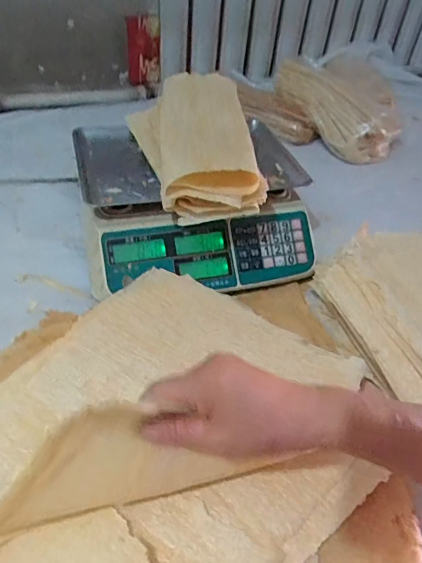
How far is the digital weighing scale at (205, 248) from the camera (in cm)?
69.6
